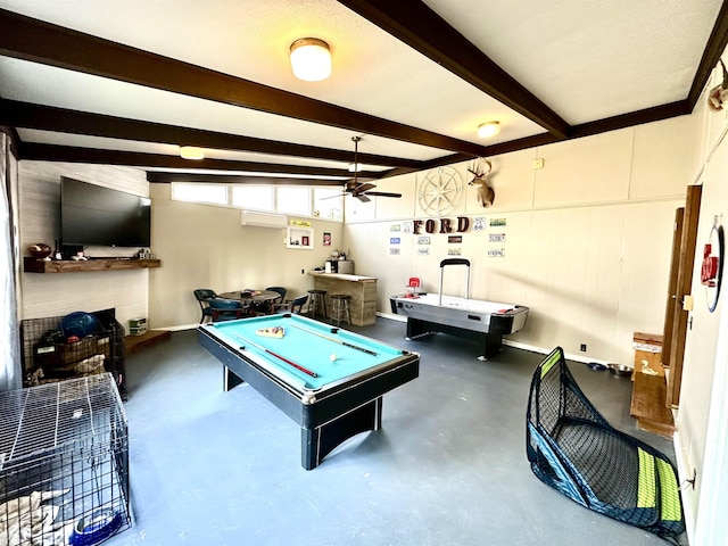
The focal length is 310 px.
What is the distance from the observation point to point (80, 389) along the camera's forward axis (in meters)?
2.50

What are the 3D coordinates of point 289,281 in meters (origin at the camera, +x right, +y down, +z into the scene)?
(-1.80, 0.21, 7.52)

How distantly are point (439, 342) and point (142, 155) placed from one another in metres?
5.44

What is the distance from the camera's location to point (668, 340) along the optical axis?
3529 millimetres

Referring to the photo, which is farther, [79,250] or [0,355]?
[79,250]

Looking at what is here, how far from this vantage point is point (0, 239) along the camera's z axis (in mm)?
2451

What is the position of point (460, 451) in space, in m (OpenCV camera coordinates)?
(0.78, 1.45, 2.53)

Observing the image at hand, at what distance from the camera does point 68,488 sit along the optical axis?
2.06m

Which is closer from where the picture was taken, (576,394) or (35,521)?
(35,521)

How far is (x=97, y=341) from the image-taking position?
3.70m

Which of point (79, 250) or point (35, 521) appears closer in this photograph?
point (35, 521)

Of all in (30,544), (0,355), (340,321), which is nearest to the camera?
(30,544)

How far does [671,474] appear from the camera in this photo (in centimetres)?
224

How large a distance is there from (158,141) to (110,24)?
1.57 meters

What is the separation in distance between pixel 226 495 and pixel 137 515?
0.50 meters

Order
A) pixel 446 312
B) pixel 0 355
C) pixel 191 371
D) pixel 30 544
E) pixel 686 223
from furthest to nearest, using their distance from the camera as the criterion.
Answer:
pixel 446 312
pixel 191 371
pixel 686 223
pixel 0 355
pixel 30 544

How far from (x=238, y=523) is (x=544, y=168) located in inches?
221

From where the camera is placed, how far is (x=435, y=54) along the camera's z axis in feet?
7.32

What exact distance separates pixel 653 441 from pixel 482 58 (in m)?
3.60

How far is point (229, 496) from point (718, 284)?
3248mm

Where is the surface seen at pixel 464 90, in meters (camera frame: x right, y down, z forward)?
(1.03, -1.86, 3.17)

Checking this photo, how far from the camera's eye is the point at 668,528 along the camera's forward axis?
5.95 ft

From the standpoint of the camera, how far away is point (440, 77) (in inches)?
114
